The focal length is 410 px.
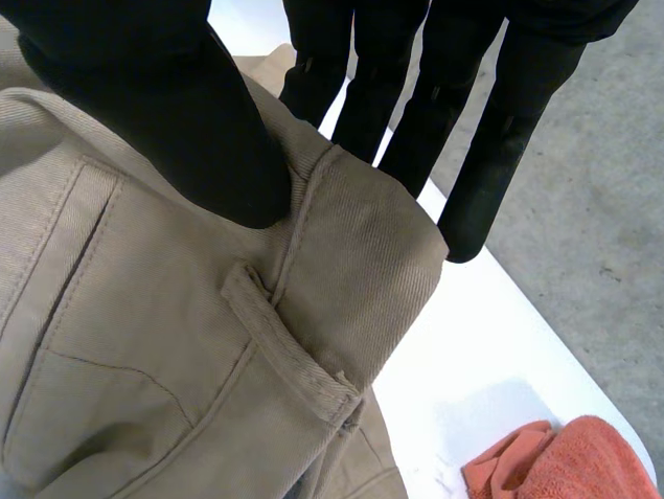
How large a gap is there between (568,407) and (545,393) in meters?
0.046

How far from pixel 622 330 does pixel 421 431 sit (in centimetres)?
40.2

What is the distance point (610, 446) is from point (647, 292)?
25.8cm

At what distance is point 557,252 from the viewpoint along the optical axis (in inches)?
22.70

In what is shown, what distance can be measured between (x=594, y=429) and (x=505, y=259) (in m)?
0.292

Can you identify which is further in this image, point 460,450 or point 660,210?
point 660,210

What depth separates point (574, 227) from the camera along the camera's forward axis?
0.558 meters

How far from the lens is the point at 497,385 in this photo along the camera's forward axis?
1.353 feet

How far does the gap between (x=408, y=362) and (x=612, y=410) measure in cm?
40.1

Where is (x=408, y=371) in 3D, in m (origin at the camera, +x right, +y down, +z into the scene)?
(0.064, 0.102, 0.346)

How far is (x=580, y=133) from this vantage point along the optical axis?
52.8 cm

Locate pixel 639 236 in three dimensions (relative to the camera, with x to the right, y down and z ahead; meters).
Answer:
(0.388, -0.016, 0.518)

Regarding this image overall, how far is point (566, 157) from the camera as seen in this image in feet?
1.782

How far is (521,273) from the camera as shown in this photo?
2.005 feet

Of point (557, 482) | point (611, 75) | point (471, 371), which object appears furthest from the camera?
point (611, 75)

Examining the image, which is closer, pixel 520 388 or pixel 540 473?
pixel 540 473

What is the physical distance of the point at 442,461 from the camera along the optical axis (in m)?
0.309

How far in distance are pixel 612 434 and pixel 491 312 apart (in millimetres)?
171

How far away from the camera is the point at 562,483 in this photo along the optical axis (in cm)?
26.9

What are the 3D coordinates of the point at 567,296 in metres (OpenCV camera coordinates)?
(0.333, 0.067, 0.583)

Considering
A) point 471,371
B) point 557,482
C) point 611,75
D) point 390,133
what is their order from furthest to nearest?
point 390,133 > point 611,75 > point 471,371 > point 557,482

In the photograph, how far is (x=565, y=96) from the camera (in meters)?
0.528
